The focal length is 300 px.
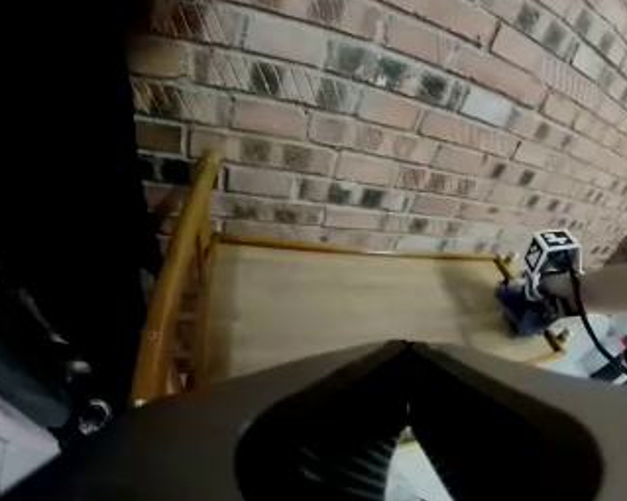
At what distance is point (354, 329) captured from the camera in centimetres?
46.9

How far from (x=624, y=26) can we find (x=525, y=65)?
28.2 cm

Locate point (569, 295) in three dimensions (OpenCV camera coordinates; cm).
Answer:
(38.9, 8.9, 35.8)

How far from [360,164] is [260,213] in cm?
21.0

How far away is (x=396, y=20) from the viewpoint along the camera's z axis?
332 mm

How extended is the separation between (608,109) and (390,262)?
0.65m

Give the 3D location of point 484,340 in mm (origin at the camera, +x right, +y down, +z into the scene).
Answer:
(301, 178, 483)

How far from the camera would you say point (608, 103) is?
0.41 metres

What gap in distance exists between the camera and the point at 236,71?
387mm

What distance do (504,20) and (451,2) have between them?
4.09 inches

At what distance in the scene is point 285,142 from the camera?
1.551ft

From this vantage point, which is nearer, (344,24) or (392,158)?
(344,24)

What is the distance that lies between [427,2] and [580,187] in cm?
69.1

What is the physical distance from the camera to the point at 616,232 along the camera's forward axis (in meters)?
0.80

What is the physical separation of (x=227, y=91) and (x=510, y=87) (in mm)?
482

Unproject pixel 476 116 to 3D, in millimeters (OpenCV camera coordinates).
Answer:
(288, -242, 445)

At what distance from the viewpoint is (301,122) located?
17.68 inches

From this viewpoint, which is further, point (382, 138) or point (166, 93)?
point (382, 138)

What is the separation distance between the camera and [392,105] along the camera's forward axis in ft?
1.41

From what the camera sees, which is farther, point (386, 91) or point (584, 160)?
point (584, 160)

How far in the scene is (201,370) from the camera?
1.248 ft
